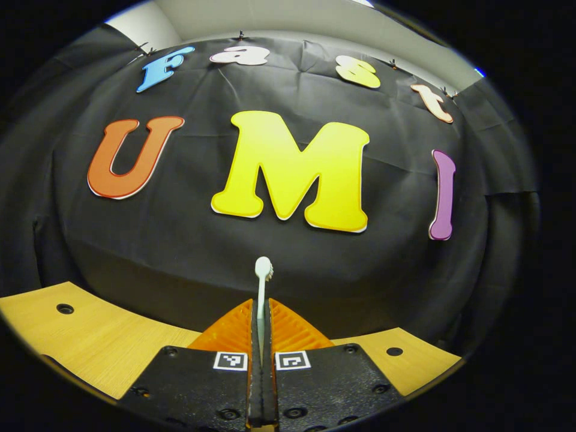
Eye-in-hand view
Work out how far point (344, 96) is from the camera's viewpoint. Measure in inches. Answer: Somewhere near 17.7 inches.
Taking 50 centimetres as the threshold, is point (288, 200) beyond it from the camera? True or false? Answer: false
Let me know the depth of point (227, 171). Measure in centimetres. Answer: Close to 36.9 centimetres.
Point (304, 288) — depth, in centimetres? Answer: I'd estimate 35.3 centimetres.
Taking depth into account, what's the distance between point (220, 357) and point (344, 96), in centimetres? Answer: I'd say 64.8 centimetres.
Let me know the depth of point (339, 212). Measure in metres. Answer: Its depth is about 0.385 metres.
